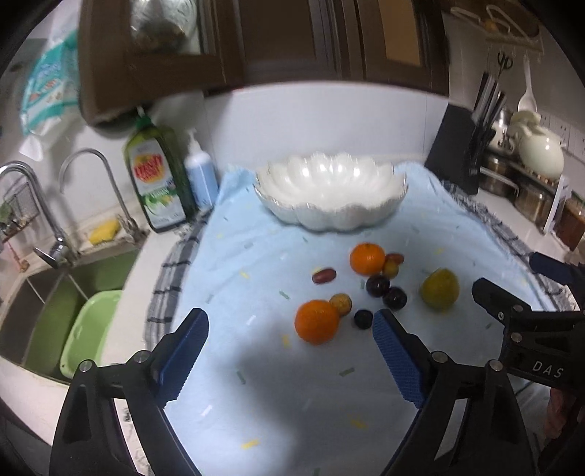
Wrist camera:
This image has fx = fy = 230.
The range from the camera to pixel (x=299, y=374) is 18.8 centimeters.
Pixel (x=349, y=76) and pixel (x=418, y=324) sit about 60.1 centimeters from each other.
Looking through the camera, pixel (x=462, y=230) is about 32.7 centimeters away.
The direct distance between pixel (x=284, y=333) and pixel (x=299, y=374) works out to 5.1 centimeters.
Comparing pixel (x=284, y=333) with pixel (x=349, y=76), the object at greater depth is pixel (x=349, y=76).
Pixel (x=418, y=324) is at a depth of 21.0 centimeters.
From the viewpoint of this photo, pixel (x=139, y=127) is 31.5 centimeters away.
